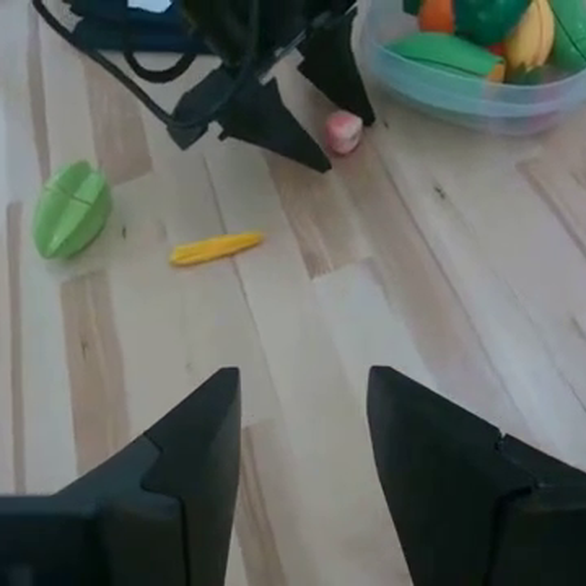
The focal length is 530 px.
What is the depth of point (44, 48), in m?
0.555
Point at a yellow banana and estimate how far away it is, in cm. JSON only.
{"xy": [531, 41], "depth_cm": 35.0}
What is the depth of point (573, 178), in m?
0.339
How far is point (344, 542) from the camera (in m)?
0.274
